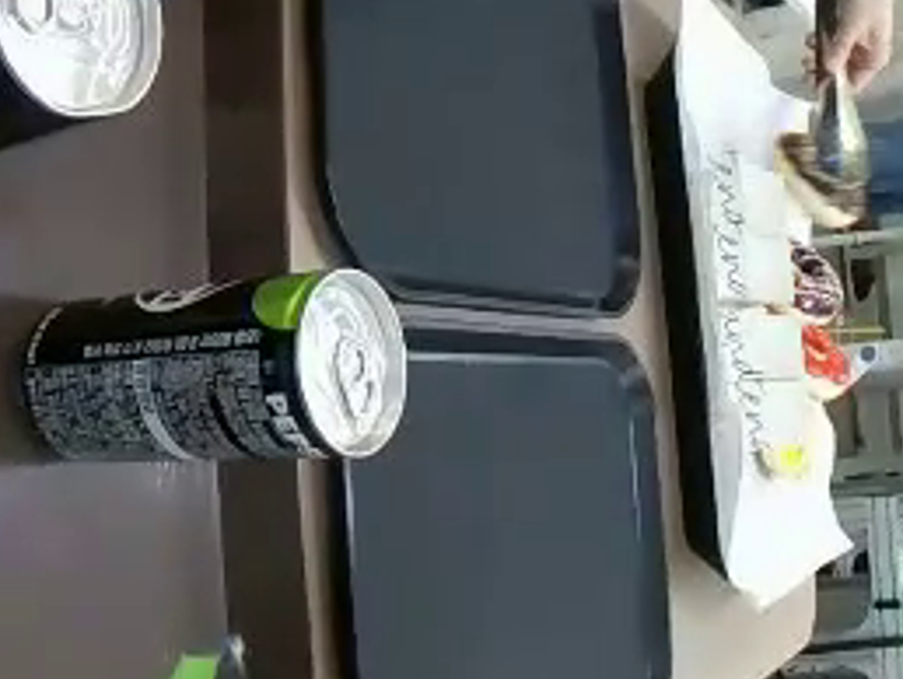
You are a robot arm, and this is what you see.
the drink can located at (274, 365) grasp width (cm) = 5
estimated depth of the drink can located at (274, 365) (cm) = 32
